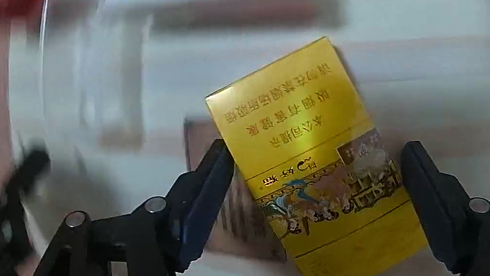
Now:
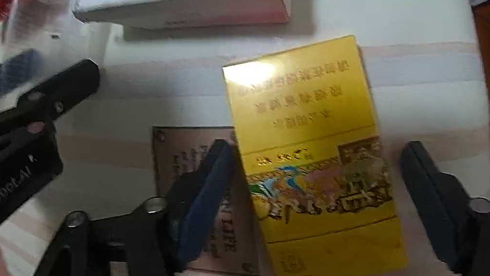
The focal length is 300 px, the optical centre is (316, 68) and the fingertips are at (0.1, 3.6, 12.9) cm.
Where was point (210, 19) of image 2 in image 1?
[238, 14]
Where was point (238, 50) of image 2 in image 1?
[268, 42]
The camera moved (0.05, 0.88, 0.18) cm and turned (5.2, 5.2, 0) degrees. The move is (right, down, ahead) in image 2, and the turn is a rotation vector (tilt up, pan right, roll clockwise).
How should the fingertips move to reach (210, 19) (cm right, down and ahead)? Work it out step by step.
Same point in image 1: (238, 14)
Lens distortion: small
Corrected for the turn = (238, 14) rotated by (-5.2, -5.2, 0) degrees = (209, 41)
Shift in y = 41 − 19 = 22 px
Pixels from centre = 41 − 68 = -27 px
Depth = (focal length × move down − pixels from centre × move ahead) ÷ shift = (300 × 0.88 − (-27) × 0.18) ÷ 22 = (264 − (-4.86)) ÷ 22 = 268.86 ÷ 22 = 12.2 cm
Right of the camera ≈ -4.6 cm
Down from the camera ≈ -2.1 cm
Offset = (right, down, depth) − fingertips = (-4.6, -2.1, 12.2) − (0.1, 3.6, 12.9) = (-4.7, -5.7, -0.7) cm
Between the fingers? no
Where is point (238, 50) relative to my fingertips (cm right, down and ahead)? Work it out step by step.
Same point in image 1: (268, 42)
Lens distortion: small
Corrected for the turn = (268, 42) rotated by (-5.2, -5.2, 0) degrees = (240, 69)
Shift in y = 69 − 50 = 19 px
Pixels from centre = 69 − 68 = 1 px
Depth = (focal length × move down − pixels from centre × move ahead) ÷ shift = (300 × 0.88 − 1 × 0.18) ÷ 19 = (264 − 0.18) ÷ 19 = 263.82 ÷ 19 = 13.9 cm
Right of the camera = (x − centre x) × depth ÷ focal length = (238 − 316) × 13.9 ÷ 300 = -3.6 cm
Down from the camera = (y − centre y) × depth ÷ focal length = (50 − 68) × 13.9 ÷ 300 = -0.8 cm
Offset = (right, down, depth) − fingertips = (-3.6, -0.8, 13.9) − (0.1, 3.6, 12.9) = (-3.7, -4.4, 1.0) cm
Between the fingers? no
